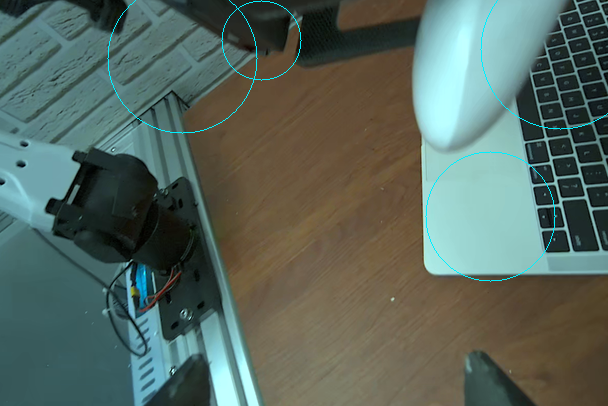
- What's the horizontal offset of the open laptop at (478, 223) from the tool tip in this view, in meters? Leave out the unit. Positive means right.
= 0.120
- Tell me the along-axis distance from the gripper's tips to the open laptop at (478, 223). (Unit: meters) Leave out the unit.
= 0.198
